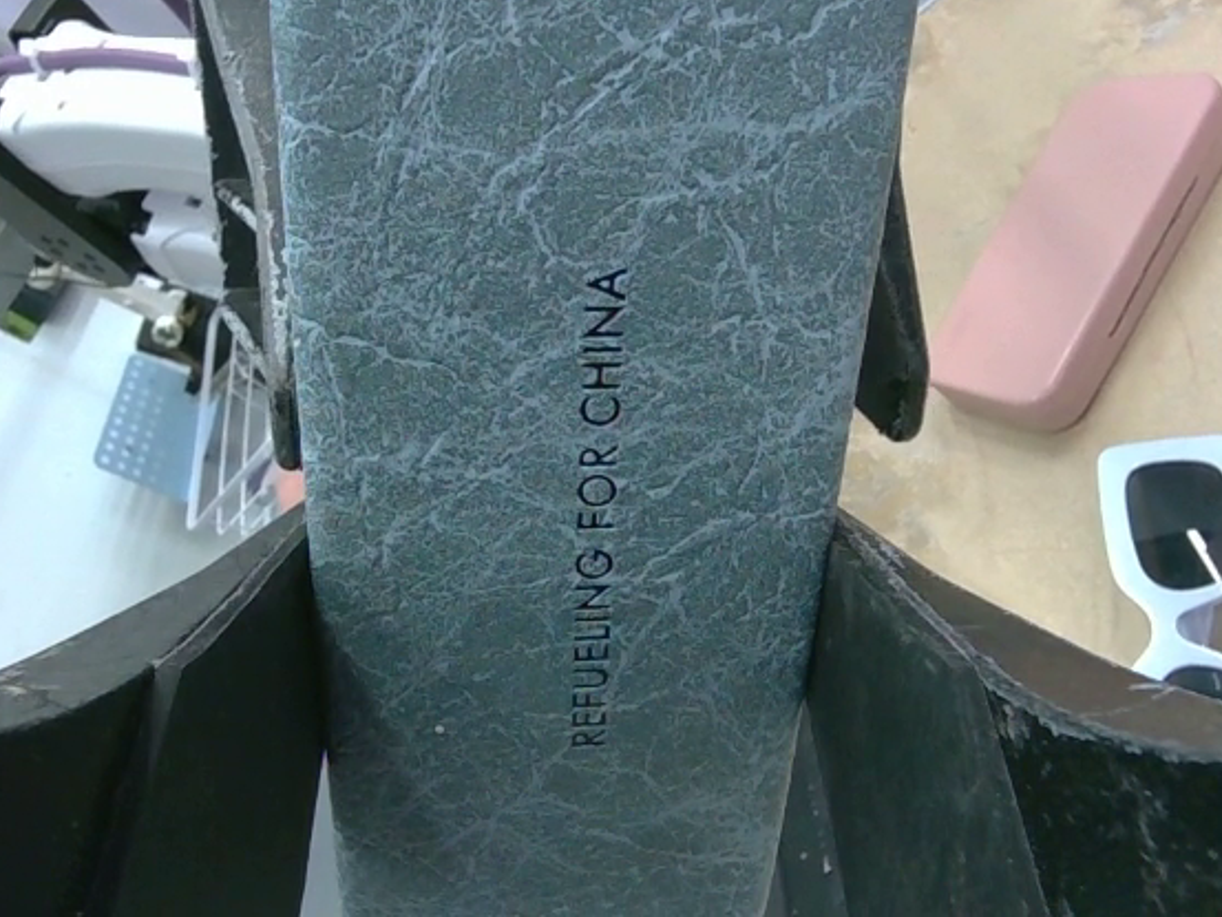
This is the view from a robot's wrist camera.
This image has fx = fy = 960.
Prompt: What width must the gripper clear to close on the pink case @ (1145,133) in centimetres?
Response: 7.2

Prompt: Give the true size of the pink case @ (1145,133) along its longest axis. Report lengths in centimetres.
Response: 16.5

Prompt: Work out how far the pink case @ (1145,133) is from the camera's viewpoint. Report lengths in centimetres.
Response: 40.0

Prompt: Depth estimate for the grey case @ (593,38), please. Report lengths in centimetres.
Response: 9.6

